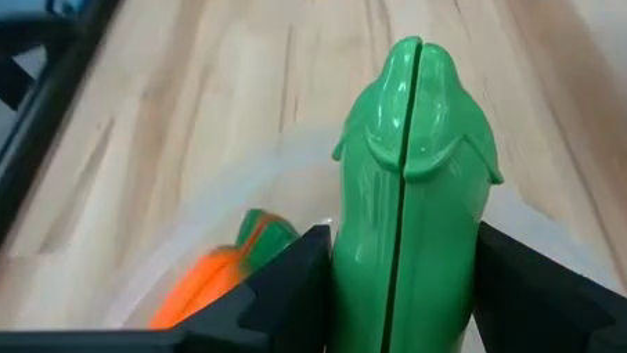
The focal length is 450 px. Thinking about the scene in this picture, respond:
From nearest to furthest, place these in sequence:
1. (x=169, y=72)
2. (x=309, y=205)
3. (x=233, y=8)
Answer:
(x=309, y=205), (x=169, y=72), (x=233, y=8)

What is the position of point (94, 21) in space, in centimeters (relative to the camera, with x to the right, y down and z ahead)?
(-18.7, -13.4, 39.9)

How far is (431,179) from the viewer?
0.267 feet

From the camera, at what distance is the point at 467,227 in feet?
0.276

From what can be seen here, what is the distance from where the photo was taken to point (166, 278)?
231 mm

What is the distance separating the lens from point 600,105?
0.206 metres

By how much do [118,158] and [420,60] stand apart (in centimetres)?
25.5

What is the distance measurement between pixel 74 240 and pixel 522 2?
30.3 cm

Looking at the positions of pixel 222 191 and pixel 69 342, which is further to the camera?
pixel 222 191

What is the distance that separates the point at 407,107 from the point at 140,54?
1.077 feet

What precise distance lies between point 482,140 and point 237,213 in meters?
0.167

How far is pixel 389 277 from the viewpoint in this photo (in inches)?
3.22

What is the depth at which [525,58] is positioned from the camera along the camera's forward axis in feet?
0.782

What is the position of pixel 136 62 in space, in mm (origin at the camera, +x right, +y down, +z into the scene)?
(-137, -88, 359)

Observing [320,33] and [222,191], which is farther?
[320,33]

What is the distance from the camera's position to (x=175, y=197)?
26.3cm

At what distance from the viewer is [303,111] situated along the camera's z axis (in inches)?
10.63

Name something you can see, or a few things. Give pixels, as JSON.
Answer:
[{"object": "orange carrot", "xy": [215, 284]}]
